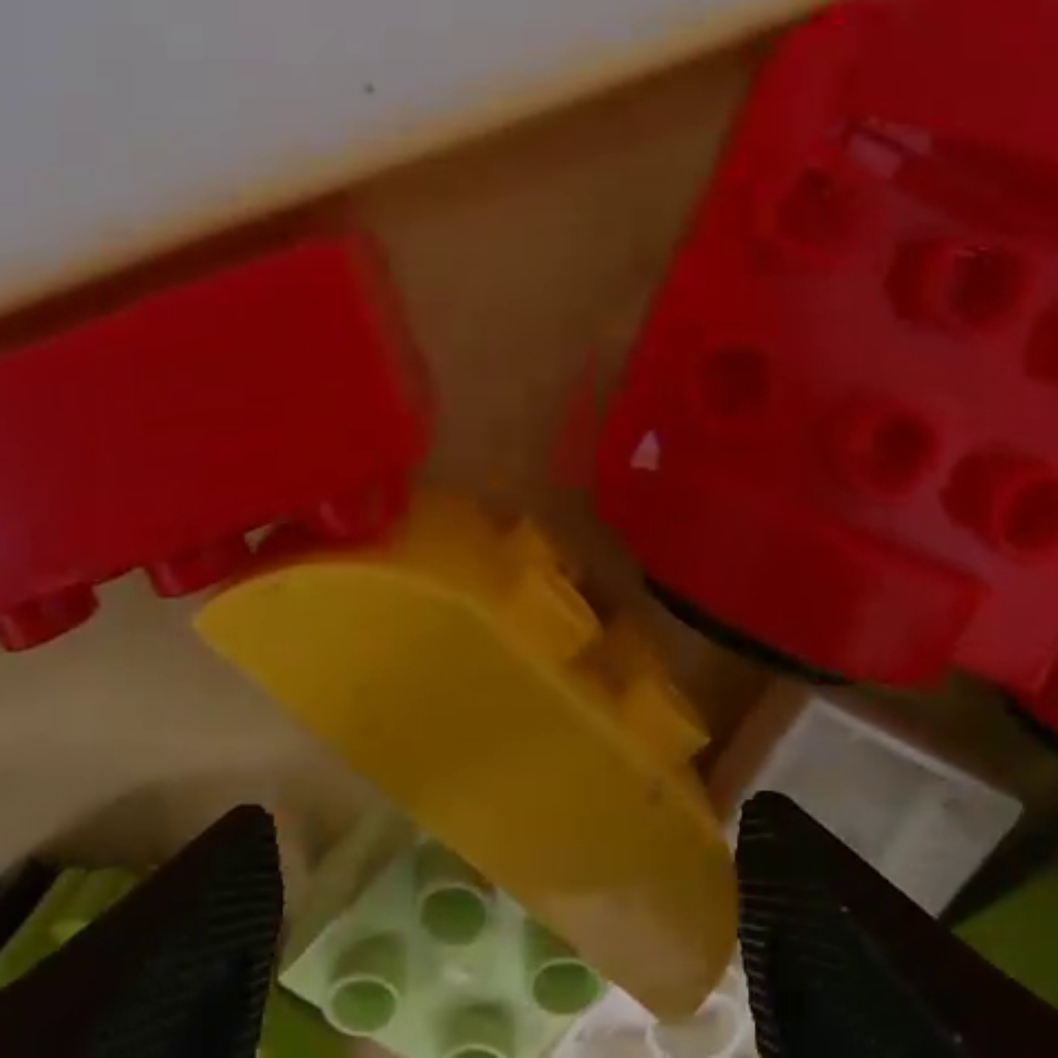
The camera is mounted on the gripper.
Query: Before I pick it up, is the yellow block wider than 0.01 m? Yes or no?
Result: yes
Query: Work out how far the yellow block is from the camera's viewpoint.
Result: about 0.079 m
